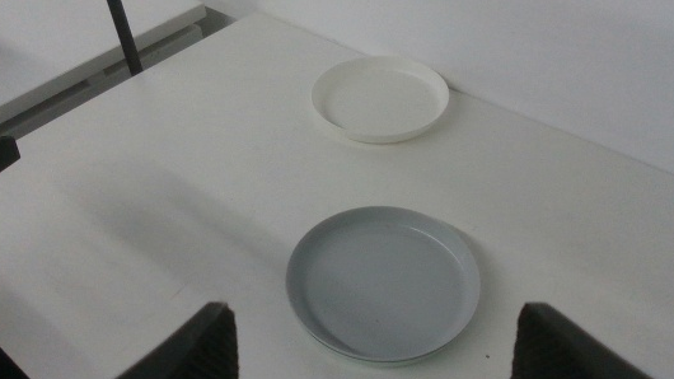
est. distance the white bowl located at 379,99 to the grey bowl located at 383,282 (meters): 0.296
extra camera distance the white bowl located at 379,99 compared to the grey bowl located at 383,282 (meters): 0.208
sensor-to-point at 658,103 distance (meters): 0.637
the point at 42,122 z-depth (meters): 0.866
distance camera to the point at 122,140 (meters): 0.750
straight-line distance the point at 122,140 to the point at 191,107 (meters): 0.102
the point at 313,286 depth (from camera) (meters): 0.561
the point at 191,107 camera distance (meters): 0.793
